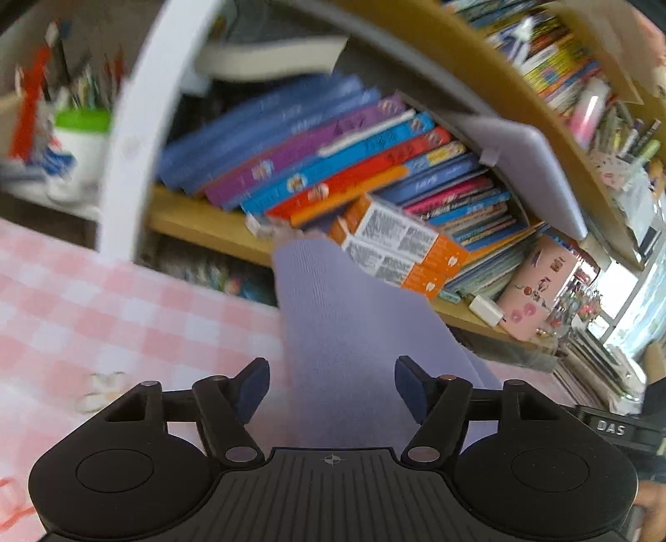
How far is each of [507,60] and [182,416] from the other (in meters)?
0.378

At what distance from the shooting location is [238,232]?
0.298 metres

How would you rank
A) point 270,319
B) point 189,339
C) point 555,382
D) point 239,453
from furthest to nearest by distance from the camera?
1. point 555,382
2. point 270,319
3. point 189,339
4. point 239,453

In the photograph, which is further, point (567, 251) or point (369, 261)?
point (567, 251)

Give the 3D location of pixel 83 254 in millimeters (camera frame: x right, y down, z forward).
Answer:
(-225, -31, 211)

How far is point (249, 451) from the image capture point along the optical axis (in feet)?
0.200

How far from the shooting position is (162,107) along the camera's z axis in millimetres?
182

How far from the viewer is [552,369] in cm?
51.4

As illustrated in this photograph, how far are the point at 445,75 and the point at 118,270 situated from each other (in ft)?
1.413

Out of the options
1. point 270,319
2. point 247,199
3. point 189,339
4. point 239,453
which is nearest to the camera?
point 239,453

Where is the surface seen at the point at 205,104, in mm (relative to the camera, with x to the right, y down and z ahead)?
(-141, -203, 281)

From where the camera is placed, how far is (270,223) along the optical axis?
313 millimetres

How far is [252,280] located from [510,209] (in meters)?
0.385

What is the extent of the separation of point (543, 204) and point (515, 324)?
194 mm

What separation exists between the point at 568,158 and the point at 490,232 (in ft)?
0.562

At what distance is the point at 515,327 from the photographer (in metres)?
0.434

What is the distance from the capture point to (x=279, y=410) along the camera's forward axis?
19.7cm

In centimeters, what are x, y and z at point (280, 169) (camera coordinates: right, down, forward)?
(-5.7, -12.7, 31.3)

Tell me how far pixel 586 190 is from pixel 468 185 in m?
0.247

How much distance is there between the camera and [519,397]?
3.18 inches

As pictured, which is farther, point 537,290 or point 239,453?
point 537,290

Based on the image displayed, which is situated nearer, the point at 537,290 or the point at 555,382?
the point at 537,290

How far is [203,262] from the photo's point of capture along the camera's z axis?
316 millimetres
